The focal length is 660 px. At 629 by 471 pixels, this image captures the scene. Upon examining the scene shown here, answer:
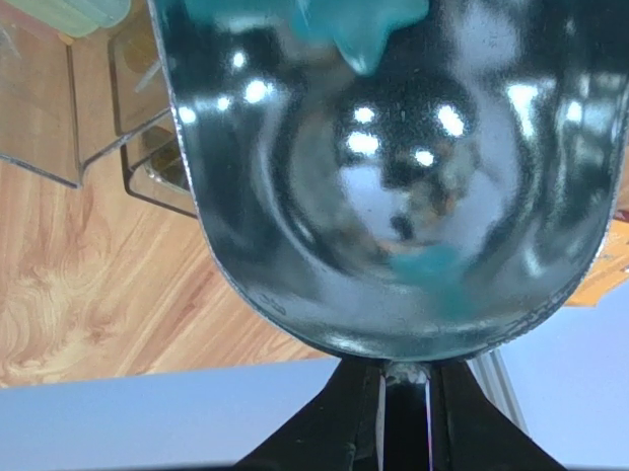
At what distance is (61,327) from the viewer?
48.1cm

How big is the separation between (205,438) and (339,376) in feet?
1.935

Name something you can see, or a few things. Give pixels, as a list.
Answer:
- metal scoop (406,126)

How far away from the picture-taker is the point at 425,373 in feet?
0.334

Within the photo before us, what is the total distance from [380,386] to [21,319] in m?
0.411

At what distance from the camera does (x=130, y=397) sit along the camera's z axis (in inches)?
25.24

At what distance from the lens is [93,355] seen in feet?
1.784

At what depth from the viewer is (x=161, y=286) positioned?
45.6 cm

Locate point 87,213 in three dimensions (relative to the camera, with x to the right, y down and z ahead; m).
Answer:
(-0.115, -0.011, 0.359)

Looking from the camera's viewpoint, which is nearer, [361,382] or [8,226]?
[361,382]

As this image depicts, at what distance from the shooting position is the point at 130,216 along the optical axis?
372 millimetres

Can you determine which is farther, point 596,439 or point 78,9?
point 596,439

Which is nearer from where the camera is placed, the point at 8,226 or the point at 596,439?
the point at 8,226

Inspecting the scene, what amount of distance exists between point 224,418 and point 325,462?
2.065 ft

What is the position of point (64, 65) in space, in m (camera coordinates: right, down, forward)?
(-0.089, -0.062, 0.255)

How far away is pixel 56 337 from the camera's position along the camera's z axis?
494mm

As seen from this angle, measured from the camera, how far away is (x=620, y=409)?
0.689 meters

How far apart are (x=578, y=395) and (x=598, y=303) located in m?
0.117
